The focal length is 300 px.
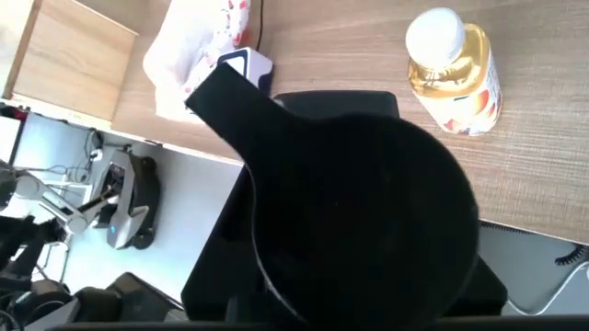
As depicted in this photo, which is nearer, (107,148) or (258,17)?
(258,17)

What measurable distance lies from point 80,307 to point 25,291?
85 mm

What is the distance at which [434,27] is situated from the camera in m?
0.227

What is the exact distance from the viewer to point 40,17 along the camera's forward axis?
797 millimetres

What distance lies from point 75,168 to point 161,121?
2848 mm

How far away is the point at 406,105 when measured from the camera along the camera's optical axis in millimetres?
407

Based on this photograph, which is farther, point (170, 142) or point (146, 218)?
point (146, 218)

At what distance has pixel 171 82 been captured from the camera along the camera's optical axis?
707 millimetres

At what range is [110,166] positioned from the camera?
214.8 centimetres

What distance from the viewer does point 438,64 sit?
8.97 inches

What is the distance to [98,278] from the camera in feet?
7.533

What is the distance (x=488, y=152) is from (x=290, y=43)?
385mm

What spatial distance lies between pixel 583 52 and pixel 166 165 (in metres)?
2.158

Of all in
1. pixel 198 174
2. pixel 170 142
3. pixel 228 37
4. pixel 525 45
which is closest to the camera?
pixel 525 45

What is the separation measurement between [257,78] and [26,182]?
170.1 cm

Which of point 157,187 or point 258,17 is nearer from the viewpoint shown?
point 258,17

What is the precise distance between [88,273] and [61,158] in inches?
59.67

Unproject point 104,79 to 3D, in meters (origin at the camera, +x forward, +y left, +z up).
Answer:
(0.933, 0.588, 0.266)

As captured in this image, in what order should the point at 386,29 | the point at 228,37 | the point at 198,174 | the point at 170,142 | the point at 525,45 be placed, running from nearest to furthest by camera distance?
1. the point at 525,45
2. the point at 386,29
3. the point at 228,37
4. the point at 170,142
5. the point at 198,174

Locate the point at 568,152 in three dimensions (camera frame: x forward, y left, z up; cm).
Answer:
(30.5, -28.3, 1.3)

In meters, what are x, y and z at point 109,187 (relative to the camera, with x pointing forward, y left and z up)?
(2.091, 1.285, -0.159)

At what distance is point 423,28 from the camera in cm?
23.2

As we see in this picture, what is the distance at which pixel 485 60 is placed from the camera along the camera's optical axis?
23.9 cm
